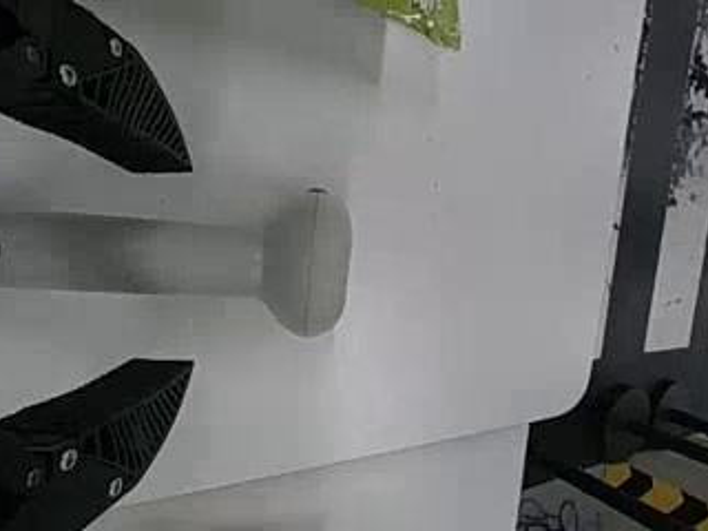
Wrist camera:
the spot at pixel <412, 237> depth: 0.312 m
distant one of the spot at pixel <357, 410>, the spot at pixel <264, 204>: the spot at pixel <357, 410>
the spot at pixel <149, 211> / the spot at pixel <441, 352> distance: 0.213 m
